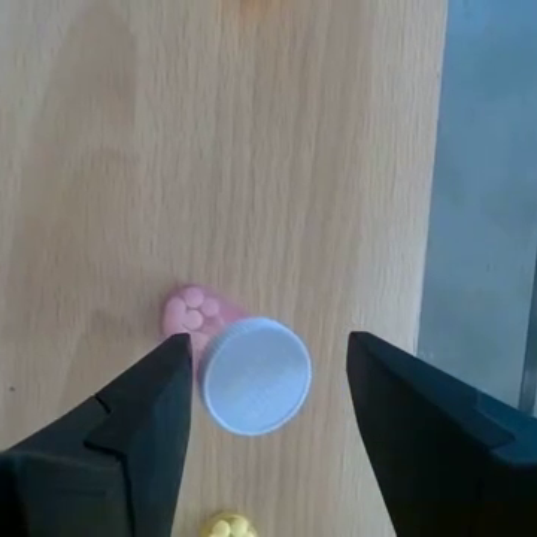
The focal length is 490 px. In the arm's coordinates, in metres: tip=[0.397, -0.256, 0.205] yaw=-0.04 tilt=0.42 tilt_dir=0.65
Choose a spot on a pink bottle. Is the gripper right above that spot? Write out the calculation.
Pink bottle: pixel (254, 372)
Spot straight below the gripper: (277, 350)
Gap right in the image ≈ -0.006 m
Gap up in the image ≈ -0.005 m
Image right, in the arm's axes = (cos(yaw), sin(yaw)) = (cos(-0.04), sin(-0.04)) = (0.999, -0.040)
Image up, in the arm's axes = (-sin(yaw), cos(yaw)) = (0.040, 0.999)
Move = gap right × image right + gap up × image up = -0.006 × (0.999, -0.040) + (-0.005) × (0.040, 0.999) = (-0.006, -0.005) m
Goal = tip + move = (0.397, -0.256) + (-0.006, -0.005) = (0.391, -0.261) m
Distance to move = √((-0.006)² + (-0.005)²) = 0.008 m
Lined up (within 0.02 m)? 0.008 < 0.02, so yes
